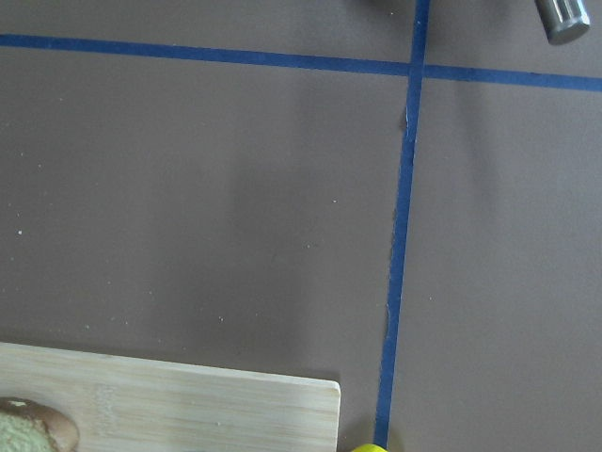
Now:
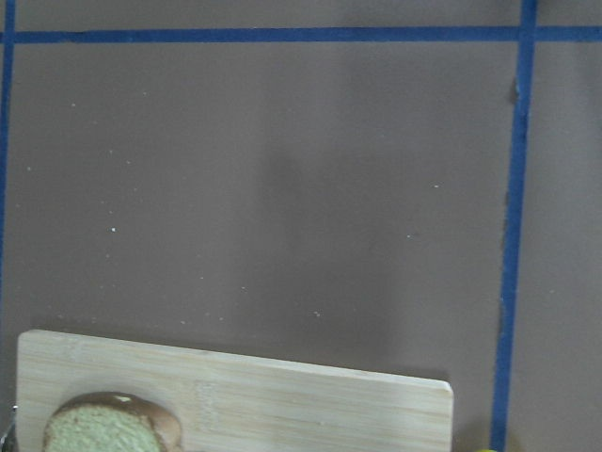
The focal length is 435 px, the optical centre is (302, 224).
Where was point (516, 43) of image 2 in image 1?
[407, 78]
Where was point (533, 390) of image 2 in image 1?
[415, 389]
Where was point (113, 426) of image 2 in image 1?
[4, 431]
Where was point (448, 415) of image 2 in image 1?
[335, 413]
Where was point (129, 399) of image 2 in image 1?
[24, 404]
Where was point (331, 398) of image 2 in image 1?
[229, 400]
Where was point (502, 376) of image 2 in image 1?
[388, 376]
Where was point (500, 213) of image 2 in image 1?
[389, 227]
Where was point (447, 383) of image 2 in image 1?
[336, 383]
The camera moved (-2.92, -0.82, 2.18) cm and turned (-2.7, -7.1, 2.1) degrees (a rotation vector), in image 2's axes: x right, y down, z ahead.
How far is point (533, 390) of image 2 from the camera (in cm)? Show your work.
Match in image 1: (415, 389)
Lens distortion: small
With the camera's turn undone = (415, 389) rotated by (2.7, 7.1, -2.1) degrees = (478, 367)
Shift in x = 478 - 533 = -55 px
Pixels from centre = 478 - 302 = 176 px
Depth = (focal length × move right - pixels from centre × move ahead) / shift = (435 × (-2.92) - 176 × 2.18) / (-55) = (-1270.2 - 383.68) / (-55) = -1653.88 / (-55) = 30.1 cm
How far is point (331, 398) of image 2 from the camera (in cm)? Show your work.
Match in image 1: (229, 400)
Lens distortion: small
With the camera's turn undone = (229, 400) rotated by (2.7, 7.1, -2.1) degrees = (290, 376)
Shift in x = 290 - 331 = -41 px
Pixels from centre = 290 - 302 = -12 px
Depth = (focal length × move right - pixels from centre × move ahead) / shift = (435 × (-2.92) - (-12) × 2.18) / (-41) = (-1270.2 - (-26.16)) / (-41) = -1244.04 / (-41) = 30.3 cm
